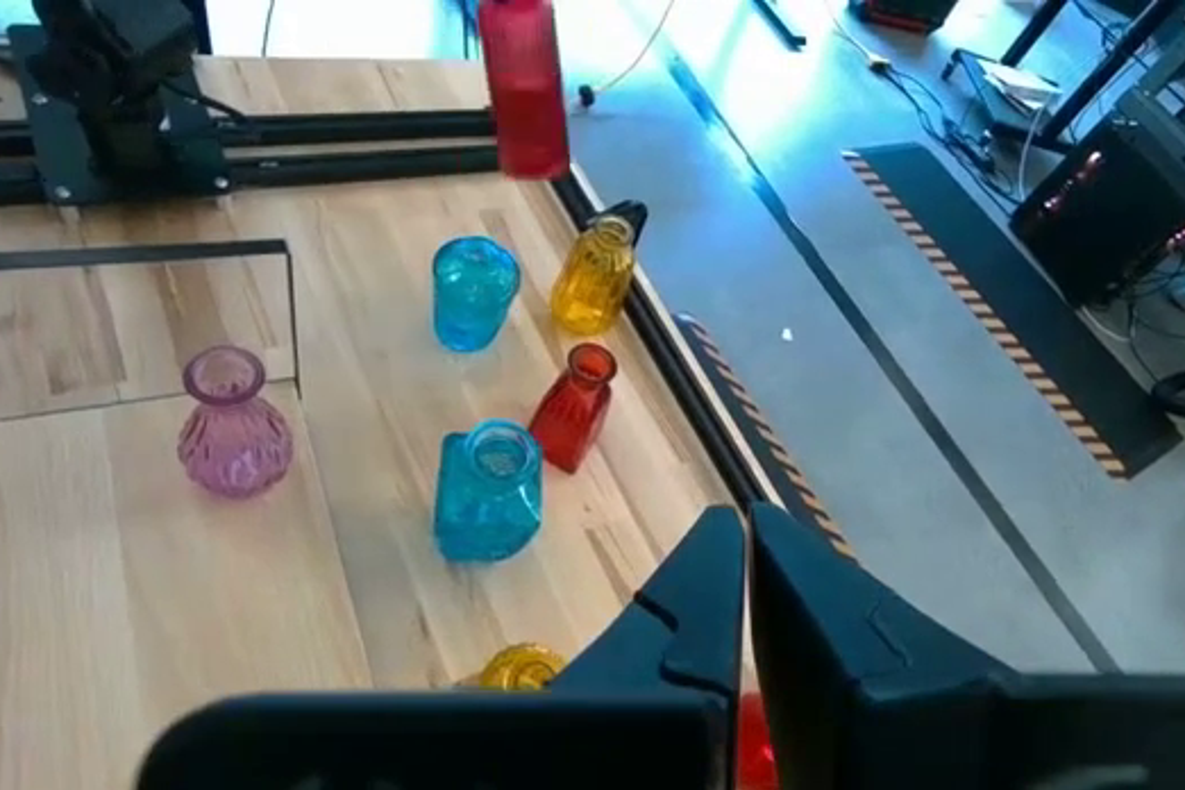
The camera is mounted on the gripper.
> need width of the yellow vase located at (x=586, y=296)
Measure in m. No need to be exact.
0.06
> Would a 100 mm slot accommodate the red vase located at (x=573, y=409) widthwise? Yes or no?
yes
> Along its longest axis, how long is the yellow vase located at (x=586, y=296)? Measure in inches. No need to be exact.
5
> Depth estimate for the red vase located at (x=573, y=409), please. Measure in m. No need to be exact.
0.56
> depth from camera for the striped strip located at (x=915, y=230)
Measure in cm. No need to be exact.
263
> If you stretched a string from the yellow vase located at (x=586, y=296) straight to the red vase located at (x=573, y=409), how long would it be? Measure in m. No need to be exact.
0.14
